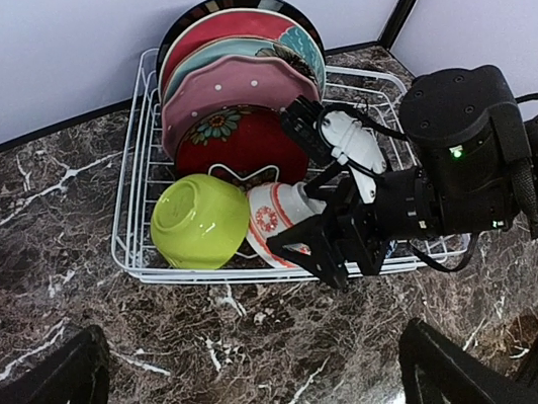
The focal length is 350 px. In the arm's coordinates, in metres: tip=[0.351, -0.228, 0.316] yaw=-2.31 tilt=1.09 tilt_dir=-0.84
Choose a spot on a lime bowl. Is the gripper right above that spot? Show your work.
Lime bowl: pixel (199, 220)
Spot straight below the gripper: (200, 379)
Gap right in the image ≈ -0.014 m
Gap up in the image ≈ 0.139 m
Image right, in the arm's axes = (cos(yaw), sin(yaw)) = (cos(-2.31), sin(-2.31)) = (-0.674, -0.739)
Image up, in the arm's axes = (-sin(yaw), cos(yaw)) = (0.739, -0.674)
Move = gap right × image right + gap up × image up = -0.014 × (-0.674, -0.739) + 0.139 × (0.739, -0.674) = (0.112, -0.083) m
Goal = tip + move = (0.351, -0.228) + (0.112, -0.083) = (0.463, -0.311) m
Distance to move = √(0.112² + (-0.083)²) = 0.139 m
Lined up (within 0.02 m)? 0.139 ≥ 0.02, so no
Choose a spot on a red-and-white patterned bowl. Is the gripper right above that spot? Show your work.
Red-and-white patterned bowl: pixel (274, 214)
Spot straight below the gripper: (200, 379)
Gap right in the image ≈ 0.059 m
Gap up in the image ≈ 0.155 m
Image right, in the arm's axes = (cos(yaw), sin(yaw)) = (cos(-2.31), sin(-2.31)) = (-0.674, -0.739)
Image up, in the arm's axes = (-sin(yaw), cos(yaw)) = (0.739, -0.674)
Move = gap right × image right + gap up × image up = 0.059 × (-0.674, -0.739) + 0.155 × (0.739, -0.674) = (0.075, -0.148) m
Goal = tip + move = (0.351, -0.228) + (0.075, -0.148) = (0.426, -0.376) m
Distance to move = √(0.075² + (-0.148)²) = 0.166 m
Lined up (within 0.02 m)? 0.166 ≥ 0.02, so no
